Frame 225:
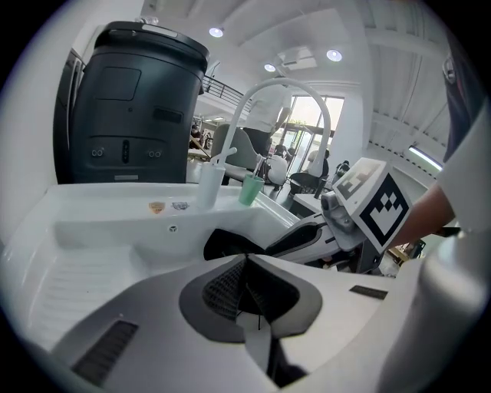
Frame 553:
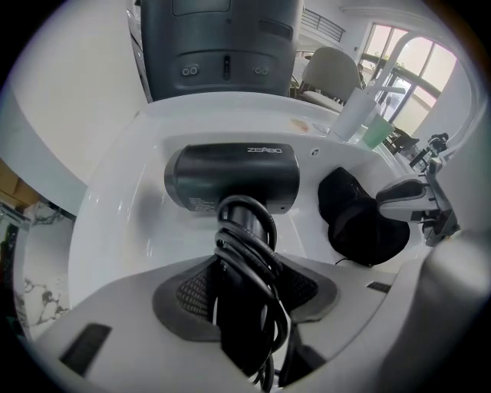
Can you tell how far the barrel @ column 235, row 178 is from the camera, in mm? 102
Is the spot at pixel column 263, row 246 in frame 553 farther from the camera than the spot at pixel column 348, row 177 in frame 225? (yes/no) no
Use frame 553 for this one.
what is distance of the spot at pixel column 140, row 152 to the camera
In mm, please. 126
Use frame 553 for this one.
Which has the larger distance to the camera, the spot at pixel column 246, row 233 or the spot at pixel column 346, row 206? spot at pixel column 346, row 206
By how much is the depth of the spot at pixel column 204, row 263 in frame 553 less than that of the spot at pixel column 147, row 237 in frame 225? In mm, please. 118
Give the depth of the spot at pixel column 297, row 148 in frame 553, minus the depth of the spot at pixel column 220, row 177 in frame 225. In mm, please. -72
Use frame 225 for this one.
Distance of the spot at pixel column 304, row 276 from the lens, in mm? 60
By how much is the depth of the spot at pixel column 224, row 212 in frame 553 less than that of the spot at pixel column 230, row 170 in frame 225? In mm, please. 874
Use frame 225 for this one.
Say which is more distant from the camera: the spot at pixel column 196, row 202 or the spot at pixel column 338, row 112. spot at pixel column 338, row 112
